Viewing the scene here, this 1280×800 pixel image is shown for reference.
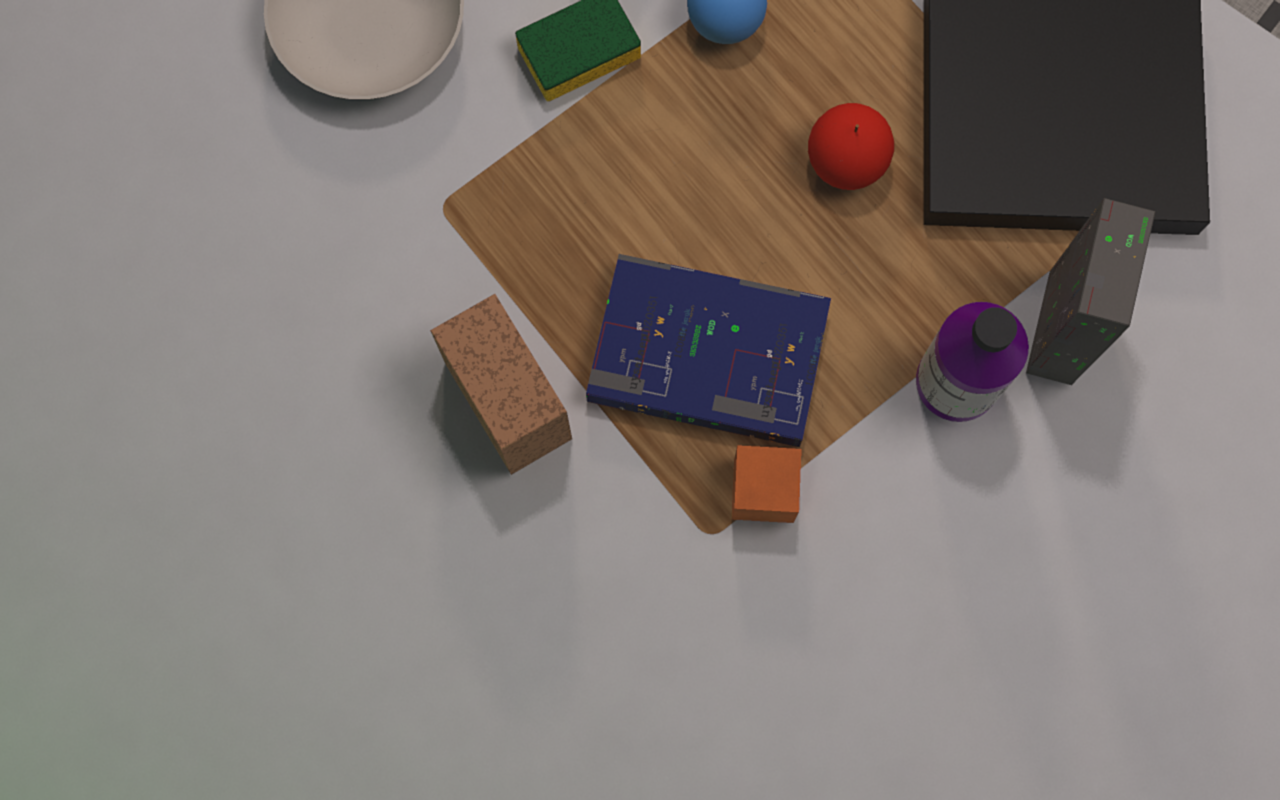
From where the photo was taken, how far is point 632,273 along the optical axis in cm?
135.0

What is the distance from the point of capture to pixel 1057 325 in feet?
4.143

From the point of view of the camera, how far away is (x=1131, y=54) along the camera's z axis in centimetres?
138.7

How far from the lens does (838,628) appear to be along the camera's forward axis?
51.49 inches

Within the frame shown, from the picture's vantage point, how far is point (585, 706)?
129.4 cm

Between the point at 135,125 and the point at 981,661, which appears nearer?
the point at 981,661

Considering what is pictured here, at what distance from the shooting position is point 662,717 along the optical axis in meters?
1.292

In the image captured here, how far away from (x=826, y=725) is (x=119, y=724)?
0.543 m

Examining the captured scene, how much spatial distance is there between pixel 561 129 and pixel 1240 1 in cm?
125.3

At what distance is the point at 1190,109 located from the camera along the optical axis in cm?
137.5

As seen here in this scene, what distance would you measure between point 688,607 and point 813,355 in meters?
0.222

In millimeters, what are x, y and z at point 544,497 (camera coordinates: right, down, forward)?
(-76, 77, 1334)

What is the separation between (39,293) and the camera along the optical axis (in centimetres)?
137.6

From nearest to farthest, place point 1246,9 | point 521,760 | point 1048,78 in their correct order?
point 521,760 → point 1048,78 → point 1246,9

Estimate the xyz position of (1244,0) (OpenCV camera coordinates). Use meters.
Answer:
(0.811, -0.536, 2.254)

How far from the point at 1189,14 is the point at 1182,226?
0.599 feet

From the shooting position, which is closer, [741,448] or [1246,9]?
[741,448]
